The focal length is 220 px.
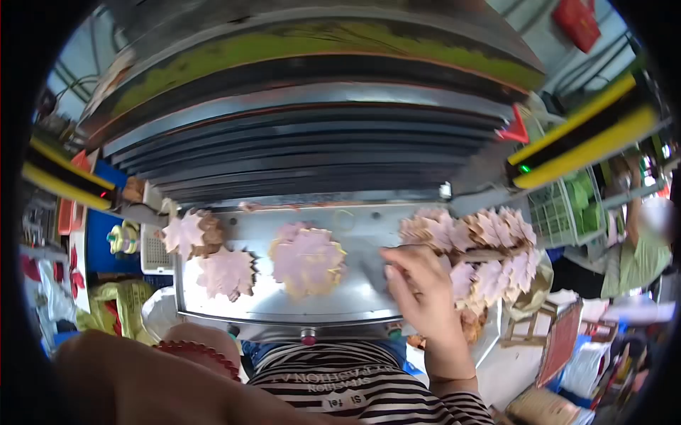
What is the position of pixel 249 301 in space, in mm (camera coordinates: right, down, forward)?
(-176, 141, 322)

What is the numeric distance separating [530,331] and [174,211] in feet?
5.432

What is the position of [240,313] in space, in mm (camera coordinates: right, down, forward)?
(-198, 168, 321)

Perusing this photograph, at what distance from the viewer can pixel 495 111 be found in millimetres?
160

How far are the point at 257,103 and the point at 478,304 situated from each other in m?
0.420

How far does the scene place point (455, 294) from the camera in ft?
0.994

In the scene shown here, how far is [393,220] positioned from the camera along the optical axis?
36.9 cm

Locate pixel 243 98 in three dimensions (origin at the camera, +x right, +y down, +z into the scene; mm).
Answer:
(-89, -98, 142)

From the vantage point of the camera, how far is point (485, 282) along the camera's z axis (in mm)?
295

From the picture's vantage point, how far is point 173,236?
0.858ft

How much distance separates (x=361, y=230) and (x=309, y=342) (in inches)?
8.59

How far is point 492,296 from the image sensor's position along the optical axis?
0.987 ft

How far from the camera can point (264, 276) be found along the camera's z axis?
331 mm

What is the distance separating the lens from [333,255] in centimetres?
30.8

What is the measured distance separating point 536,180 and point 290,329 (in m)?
0.473

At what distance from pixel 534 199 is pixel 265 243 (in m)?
0.823

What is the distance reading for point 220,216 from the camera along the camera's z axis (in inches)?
13.13
